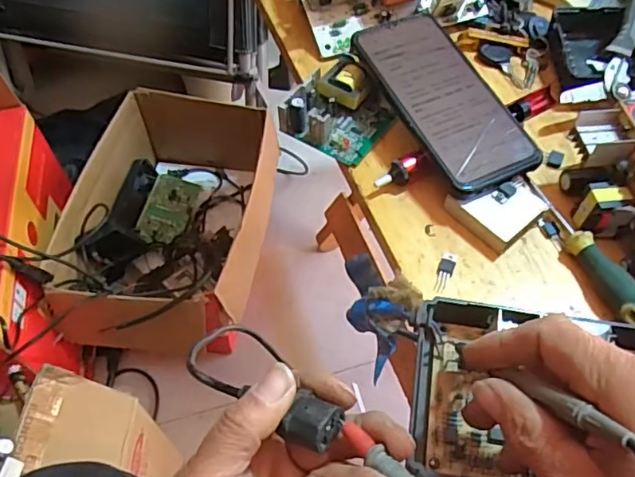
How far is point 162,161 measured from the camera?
3.585ft

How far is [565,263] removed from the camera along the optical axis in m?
0.37

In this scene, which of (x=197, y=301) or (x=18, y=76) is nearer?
(x=197, y=301)

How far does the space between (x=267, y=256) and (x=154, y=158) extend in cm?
28.9

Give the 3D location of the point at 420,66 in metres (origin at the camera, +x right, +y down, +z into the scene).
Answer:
(0.079, -0.132, 0.425)

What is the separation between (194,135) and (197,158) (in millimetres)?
51

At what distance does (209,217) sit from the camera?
1003 mm

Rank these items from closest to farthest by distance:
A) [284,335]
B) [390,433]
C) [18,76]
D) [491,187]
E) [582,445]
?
[582,445]
[390,433]
[491,187]
[284,335]
[18,76]

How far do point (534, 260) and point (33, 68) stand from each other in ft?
3.62

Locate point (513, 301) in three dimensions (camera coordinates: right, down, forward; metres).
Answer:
(0.127, 0.041, 0.354)

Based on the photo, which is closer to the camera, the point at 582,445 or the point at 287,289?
the point at 582,445

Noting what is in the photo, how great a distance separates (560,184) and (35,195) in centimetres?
73.1

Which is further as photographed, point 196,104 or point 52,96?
point 52,96

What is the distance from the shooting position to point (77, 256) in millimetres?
844

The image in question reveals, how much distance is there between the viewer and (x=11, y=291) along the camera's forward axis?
0.70 metres

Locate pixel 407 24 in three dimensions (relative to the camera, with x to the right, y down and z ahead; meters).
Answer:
(0.073, -0.172, 0.443)

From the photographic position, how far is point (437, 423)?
0.991 feet

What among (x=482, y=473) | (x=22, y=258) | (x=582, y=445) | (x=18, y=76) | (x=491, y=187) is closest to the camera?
(x=582, y=445)

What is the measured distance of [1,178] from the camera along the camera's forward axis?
0.77 meters

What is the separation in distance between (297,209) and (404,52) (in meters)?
0.67

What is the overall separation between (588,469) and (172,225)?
0.88 meters

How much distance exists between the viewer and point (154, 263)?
3.190 ft

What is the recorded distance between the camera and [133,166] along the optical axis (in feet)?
3.30
